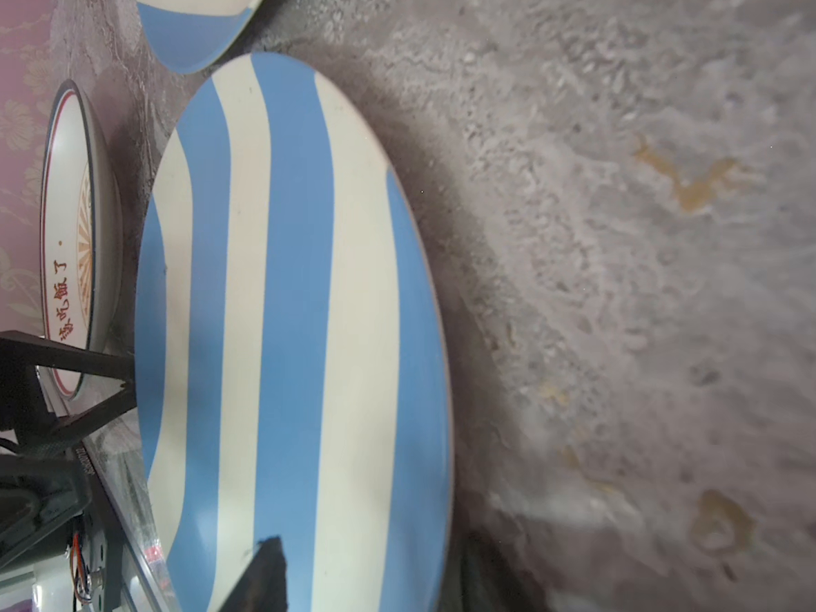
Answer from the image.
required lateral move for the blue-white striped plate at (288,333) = Left.
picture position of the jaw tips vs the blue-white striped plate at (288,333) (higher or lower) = Lower.
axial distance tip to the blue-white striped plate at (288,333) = 2 in.
